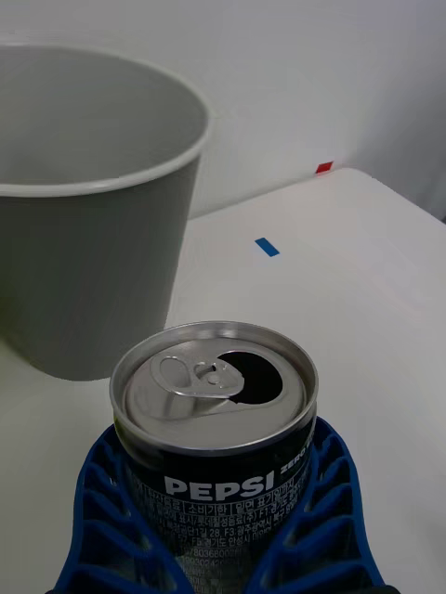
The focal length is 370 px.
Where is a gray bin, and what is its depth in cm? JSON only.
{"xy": [76, 234], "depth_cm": 19.7}
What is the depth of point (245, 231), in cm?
53.4
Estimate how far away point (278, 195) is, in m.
0.61
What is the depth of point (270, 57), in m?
0.44
